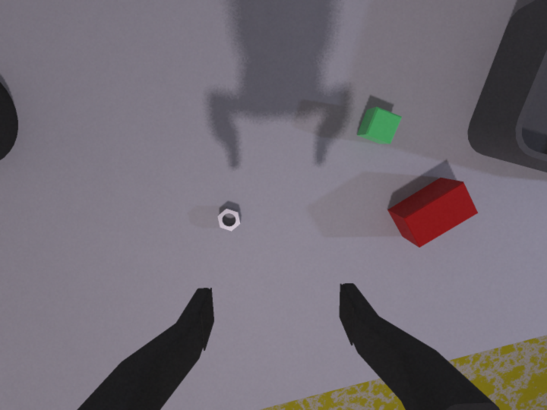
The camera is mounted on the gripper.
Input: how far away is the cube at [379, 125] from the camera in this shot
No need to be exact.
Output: 23 cm
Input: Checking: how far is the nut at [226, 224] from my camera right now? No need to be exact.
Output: 26 cm
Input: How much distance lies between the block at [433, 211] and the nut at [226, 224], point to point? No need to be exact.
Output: 19 cm
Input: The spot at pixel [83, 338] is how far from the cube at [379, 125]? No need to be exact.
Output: 36 cm
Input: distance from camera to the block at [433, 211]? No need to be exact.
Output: 24 cm
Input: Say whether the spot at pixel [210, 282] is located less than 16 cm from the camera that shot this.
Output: No
